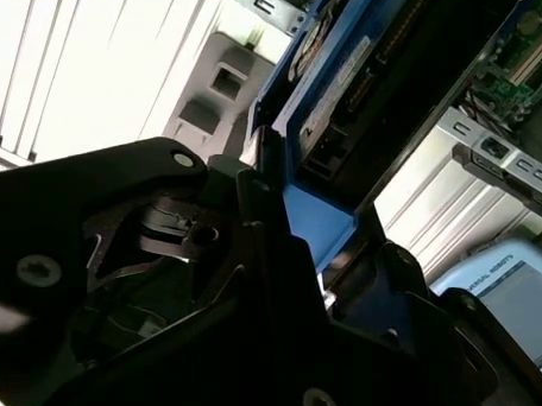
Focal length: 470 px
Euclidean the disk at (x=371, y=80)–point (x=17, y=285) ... 10 centimetres
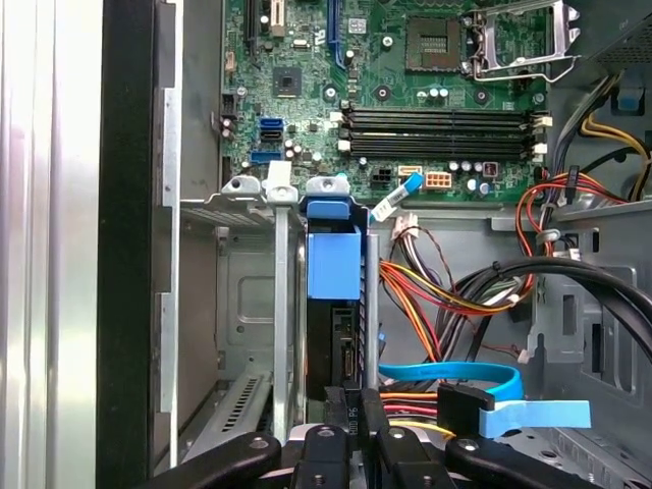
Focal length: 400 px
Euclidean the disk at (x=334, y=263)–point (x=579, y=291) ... 19 centimetres
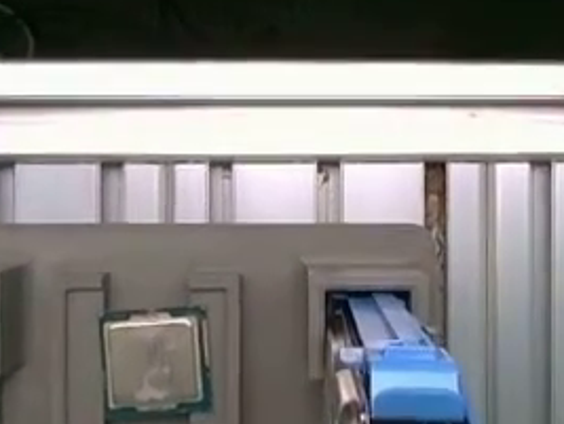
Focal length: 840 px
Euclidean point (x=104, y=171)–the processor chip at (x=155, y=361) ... 7 centimetres
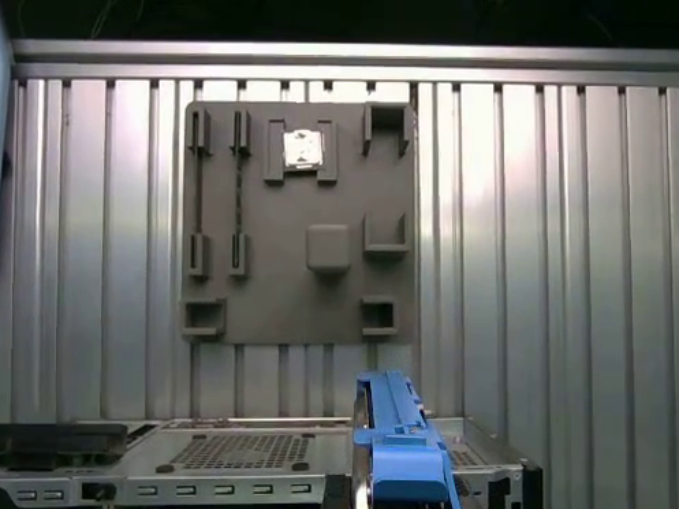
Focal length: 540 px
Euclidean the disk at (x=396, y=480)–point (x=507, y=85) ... 47 centimetres
